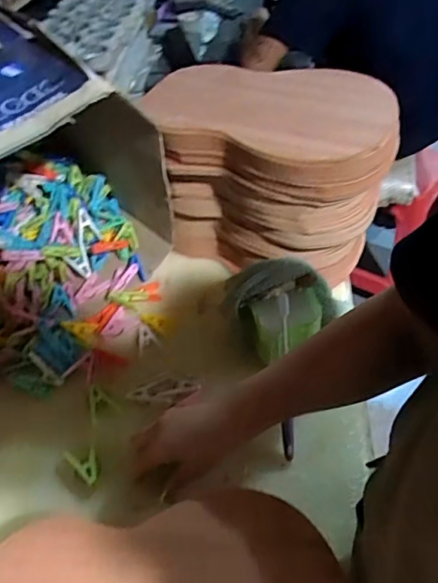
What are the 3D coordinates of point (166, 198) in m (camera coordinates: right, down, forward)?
(-0.074, -0.132, 0.698)

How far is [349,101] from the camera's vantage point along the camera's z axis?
65.6 centimetres

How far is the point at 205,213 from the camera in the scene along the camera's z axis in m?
0.715

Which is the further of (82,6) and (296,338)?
(82,6)

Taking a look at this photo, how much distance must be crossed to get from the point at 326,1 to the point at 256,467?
3.550 ft

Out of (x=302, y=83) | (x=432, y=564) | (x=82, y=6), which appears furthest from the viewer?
(x=82, y=6)

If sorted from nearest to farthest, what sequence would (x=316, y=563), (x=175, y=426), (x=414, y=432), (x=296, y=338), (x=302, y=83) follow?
1. (x=414, y=432)
2. (x=316, y=563)
3. (x=175, y=426)
4. (x=296, y=338)
5. (x=302, y=83)

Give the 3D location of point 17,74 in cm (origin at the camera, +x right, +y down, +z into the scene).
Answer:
(-23.2, -25.1, 57.3)

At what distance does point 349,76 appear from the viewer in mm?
711

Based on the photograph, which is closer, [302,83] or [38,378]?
[38,378]

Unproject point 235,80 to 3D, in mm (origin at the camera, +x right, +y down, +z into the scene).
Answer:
(25, -308, 723)

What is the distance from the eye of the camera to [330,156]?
565 millimetres

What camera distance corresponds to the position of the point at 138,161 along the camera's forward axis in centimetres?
68.6

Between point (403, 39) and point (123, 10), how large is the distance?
76.8cm

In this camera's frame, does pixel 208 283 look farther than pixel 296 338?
Yes

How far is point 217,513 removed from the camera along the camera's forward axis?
0.452 m

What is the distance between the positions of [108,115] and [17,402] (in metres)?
0.396

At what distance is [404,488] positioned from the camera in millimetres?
279

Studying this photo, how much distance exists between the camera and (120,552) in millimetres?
429

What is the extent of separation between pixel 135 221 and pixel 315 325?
38.3cm

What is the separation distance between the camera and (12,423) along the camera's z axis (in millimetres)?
614

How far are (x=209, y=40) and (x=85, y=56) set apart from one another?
20.65 inches

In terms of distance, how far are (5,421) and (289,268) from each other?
1.315 feet
